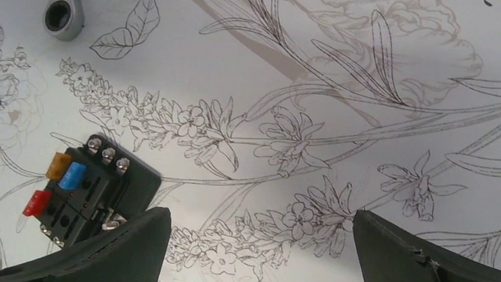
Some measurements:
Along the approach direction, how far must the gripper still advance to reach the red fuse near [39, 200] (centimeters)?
Approx. 4.5 cm.
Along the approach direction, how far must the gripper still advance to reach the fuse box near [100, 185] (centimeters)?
Approx. 5.2 cm.
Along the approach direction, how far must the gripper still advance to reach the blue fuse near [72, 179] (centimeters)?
Approx. 5.4 cm.
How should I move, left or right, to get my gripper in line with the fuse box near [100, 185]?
Hmm, left.
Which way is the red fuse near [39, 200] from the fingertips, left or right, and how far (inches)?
It's 5.9 in left.
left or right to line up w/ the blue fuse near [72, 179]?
Left, judging by the image.
